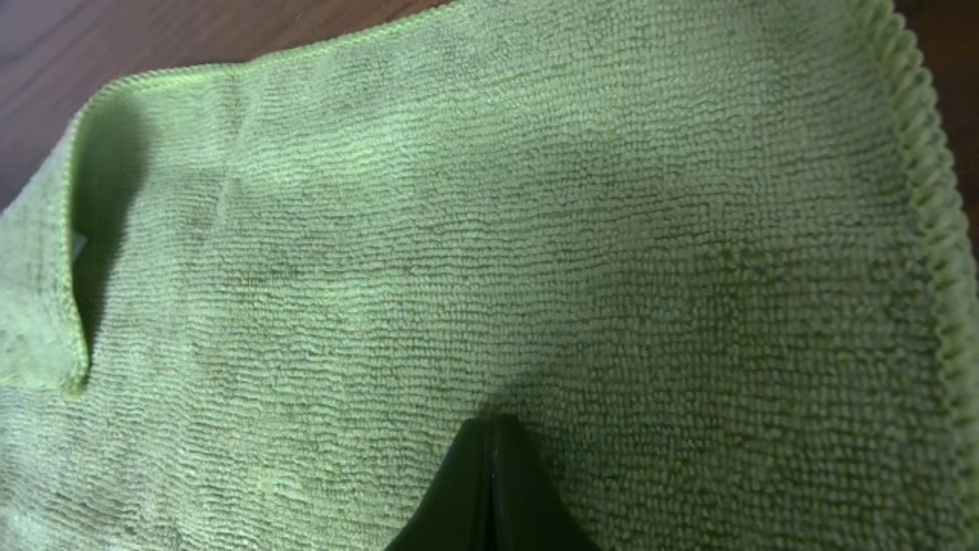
(1) How far must the end effector travel sideways and vertically to aim directly at the cloth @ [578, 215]?
A: right: 17 mm, down: 43 mm B: right: 17 mm, up: 43 mm
Solution: B
(2) what's the forward distance to the cloth from the fingertips along the gripper's pointing direction
Solution: 17 mm
